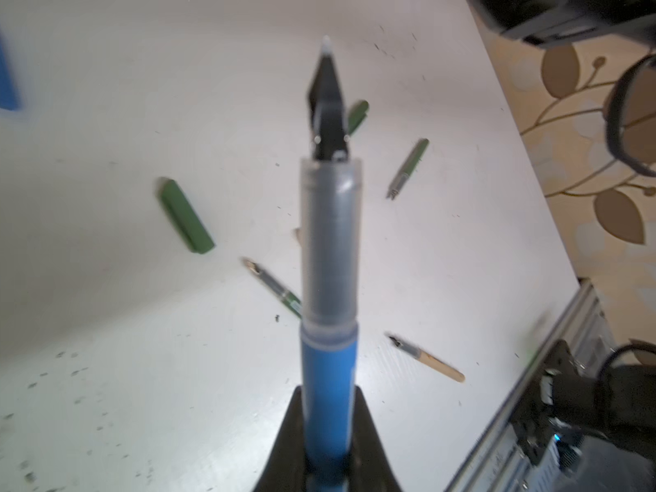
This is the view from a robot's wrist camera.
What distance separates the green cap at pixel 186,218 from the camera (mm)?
About 212 millimeters

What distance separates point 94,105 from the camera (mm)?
About 204 millimeters

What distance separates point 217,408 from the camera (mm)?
About 206 millimeters

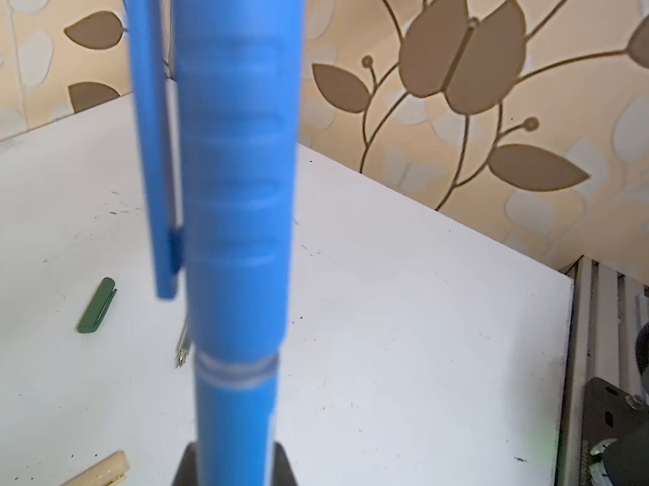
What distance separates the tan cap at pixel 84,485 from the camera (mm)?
About 250 millimeters

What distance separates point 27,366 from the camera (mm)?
About 294 millimeters

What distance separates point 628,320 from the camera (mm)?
About 559 millimeters

